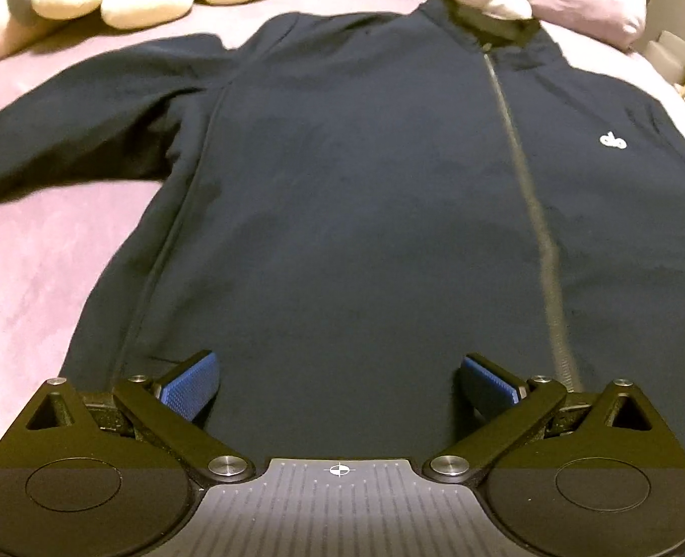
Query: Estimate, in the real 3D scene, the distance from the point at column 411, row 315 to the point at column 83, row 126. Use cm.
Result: 25.9 centimeters
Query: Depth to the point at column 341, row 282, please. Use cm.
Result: 17.4 centimeters
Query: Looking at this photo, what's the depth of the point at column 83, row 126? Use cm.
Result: 21.2 centimeters
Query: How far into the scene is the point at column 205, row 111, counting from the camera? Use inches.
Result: 8.3 inches
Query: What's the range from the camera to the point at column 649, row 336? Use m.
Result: 0.169 meters
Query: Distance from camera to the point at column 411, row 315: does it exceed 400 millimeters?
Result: no
